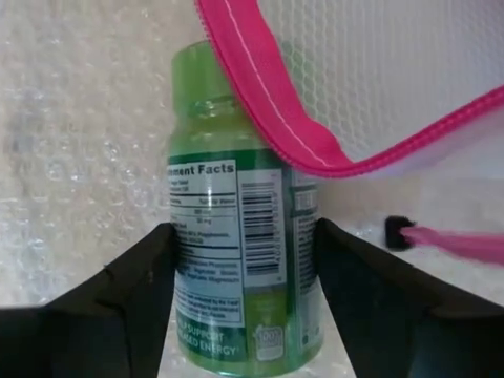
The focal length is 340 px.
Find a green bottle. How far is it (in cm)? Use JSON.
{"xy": [242, 242], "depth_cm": 9.1}
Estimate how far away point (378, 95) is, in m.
0.125
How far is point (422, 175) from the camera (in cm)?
12.9
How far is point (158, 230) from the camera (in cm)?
9.8
